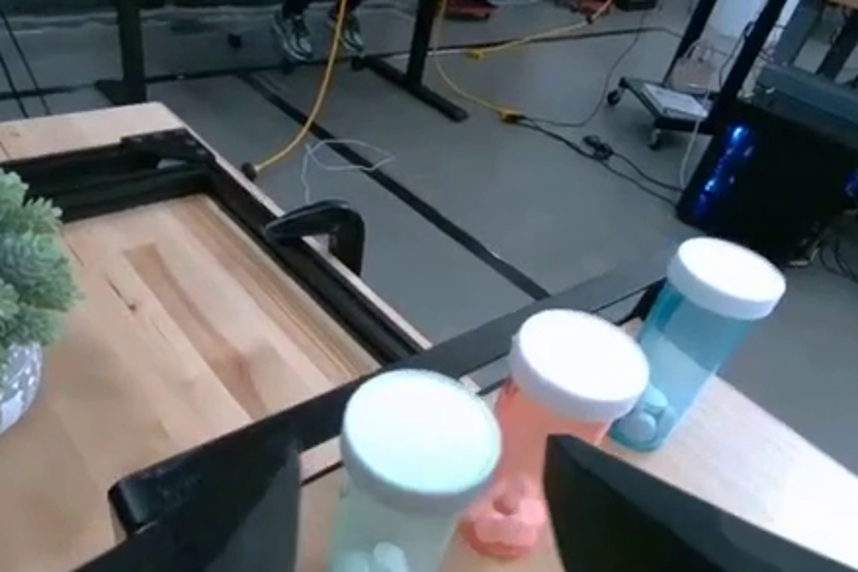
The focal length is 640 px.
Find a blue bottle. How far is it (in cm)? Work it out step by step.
Position in the image: (694, 342)
Endpoints: (639, 451), (742, 247)
Size in the image = sqrt((742 - 639)^2 + (451 - 247)^2) = 229 px
Physical size: about 6.5 cm
Depth = focal length * physical size / size in the image = 640 * 6.5 / 229 = 18.2 cm
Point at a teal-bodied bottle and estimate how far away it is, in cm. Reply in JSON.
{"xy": [407, 496], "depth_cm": 10.1}
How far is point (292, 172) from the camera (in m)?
2.275
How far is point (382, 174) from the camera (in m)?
2.366
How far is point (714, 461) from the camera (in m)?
0.194
